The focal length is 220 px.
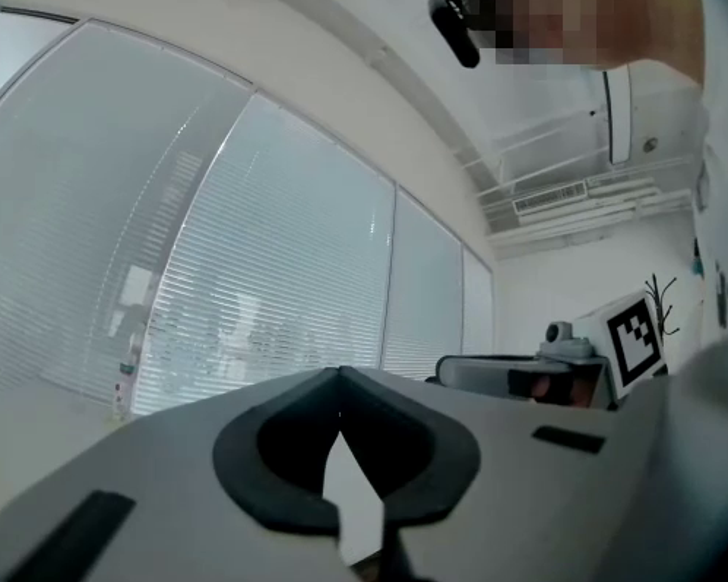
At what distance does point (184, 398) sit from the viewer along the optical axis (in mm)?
612

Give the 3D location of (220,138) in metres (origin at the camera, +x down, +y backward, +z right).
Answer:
(-0.683, -0.729, -0.640)

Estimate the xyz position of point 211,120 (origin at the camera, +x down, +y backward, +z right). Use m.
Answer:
(-0.774, -0.692, -0.689)

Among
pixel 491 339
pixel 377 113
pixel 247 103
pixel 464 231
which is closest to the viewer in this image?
pixel 247 103

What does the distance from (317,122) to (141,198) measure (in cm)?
108.0

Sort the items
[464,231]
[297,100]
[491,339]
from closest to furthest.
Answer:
[297,100], [464,231], [491,339]

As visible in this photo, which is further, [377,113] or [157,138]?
[377,113]

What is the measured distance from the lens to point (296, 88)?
101.2 centimetres

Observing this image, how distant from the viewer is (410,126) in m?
1.936

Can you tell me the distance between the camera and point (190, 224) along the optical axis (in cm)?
66.4

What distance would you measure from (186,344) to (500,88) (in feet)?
10.901

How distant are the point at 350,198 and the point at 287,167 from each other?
424 mm

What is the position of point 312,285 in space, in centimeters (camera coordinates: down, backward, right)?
(-2.3, -103.1, -24.7)

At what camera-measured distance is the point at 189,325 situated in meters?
0.651

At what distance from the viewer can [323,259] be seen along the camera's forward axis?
108.8 centimetres

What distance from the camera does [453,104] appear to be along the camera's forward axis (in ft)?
6.334

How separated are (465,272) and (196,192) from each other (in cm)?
245.6

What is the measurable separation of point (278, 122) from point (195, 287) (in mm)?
963

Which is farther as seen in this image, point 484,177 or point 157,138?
point 484,177

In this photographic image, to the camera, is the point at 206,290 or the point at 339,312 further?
the point at 339,312

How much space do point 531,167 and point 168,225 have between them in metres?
3.854

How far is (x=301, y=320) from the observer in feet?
3.210

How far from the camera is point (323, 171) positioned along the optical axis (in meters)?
1.129
